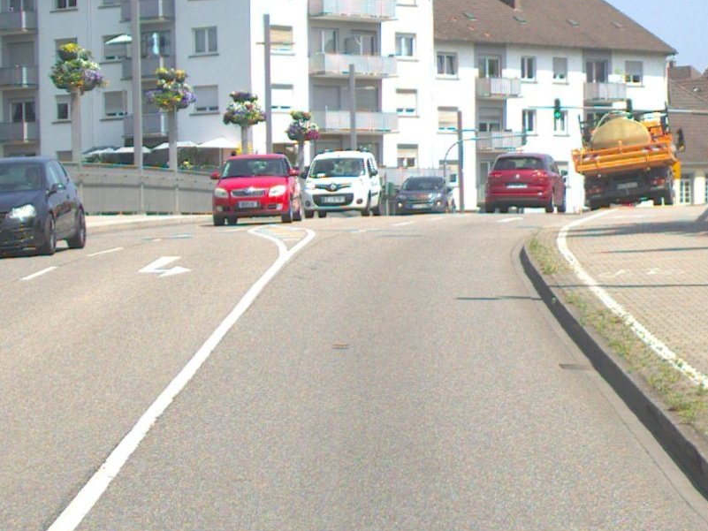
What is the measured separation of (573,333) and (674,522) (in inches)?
512

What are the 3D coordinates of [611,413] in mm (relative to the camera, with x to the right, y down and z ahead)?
(1746, 994, 20554)

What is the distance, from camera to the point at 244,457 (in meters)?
17.5

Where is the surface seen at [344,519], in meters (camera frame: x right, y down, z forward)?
(-0.05, 1.21, 14.56)

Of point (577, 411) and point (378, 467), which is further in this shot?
point (577, 411)

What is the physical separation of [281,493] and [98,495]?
1006 millimetres

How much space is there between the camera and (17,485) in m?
15.9

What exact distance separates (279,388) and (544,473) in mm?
5321

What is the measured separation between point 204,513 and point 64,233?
98.1ft

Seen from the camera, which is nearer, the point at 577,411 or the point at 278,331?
the point at 577,411

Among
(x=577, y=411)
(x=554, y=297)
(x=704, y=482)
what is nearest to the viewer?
(x=704, y=482)

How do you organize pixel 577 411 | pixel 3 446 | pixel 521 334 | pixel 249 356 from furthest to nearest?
1. pixel 521 334
2. pixel 249 356
3. pixel 577 411
4. pixel 3 446

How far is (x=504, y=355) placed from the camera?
25.3 meters

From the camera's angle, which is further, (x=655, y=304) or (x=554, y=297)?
(x=554, y=297)

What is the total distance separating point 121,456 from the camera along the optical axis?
56.6 feet

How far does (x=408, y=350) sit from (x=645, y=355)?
2527 mm

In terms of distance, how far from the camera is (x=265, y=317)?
96.2ft

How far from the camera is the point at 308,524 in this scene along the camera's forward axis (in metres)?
14.5

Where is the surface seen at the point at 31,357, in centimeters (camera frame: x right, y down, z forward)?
(-264, 75, 2481)

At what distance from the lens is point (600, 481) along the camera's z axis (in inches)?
654

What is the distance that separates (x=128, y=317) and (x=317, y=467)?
12.4 m

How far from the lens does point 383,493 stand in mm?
15839

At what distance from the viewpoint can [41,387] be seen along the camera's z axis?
2207 centimetres
